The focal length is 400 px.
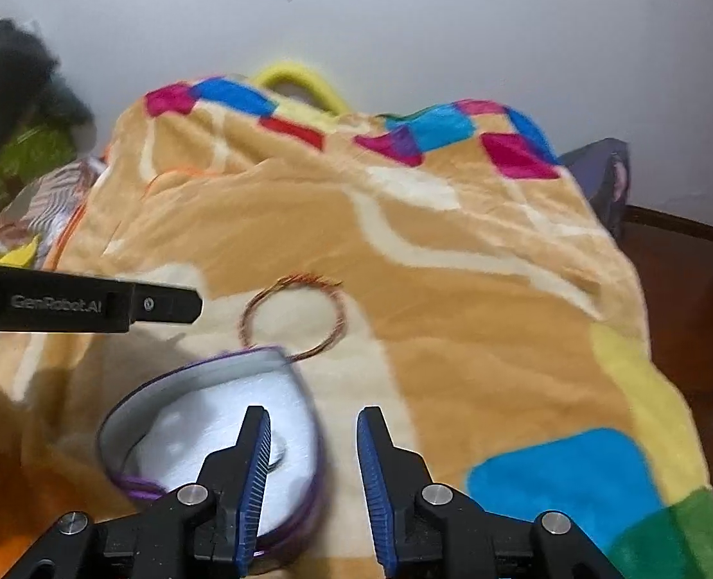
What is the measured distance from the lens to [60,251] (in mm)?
458

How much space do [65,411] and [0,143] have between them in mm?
169

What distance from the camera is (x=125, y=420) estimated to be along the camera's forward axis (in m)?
0.152

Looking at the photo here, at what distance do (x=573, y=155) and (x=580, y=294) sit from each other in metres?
1.163

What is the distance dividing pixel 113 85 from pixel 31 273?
66.06 inches

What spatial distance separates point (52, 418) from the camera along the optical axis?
17.2 cm

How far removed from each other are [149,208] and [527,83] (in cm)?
129.7

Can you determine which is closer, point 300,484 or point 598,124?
point 300,484

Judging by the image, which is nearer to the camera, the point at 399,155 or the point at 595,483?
the point at 595,483

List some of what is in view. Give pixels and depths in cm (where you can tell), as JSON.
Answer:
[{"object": "case", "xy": [199, 406], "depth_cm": 17.3}, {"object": "bracelet", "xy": [295, 316]}, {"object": "blanket", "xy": [449, 284], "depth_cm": 25.0}]

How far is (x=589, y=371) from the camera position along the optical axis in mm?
194

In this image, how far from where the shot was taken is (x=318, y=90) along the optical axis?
1241 mm

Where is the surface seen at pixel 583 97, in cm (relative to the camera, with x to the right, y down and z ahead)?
(84.6, -70.9, 115.4)

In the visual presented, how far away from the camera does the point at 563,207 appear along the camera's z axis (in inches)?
19.47

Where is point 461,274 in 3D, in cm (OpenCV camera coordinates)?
(7.0, -1.1, 25.8)

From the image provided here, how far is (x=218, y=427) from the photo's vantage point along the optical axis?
163 mm

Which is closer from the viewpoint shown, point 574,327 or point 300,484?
point 300,484

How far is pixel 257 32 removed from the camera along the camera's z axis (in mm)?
1136
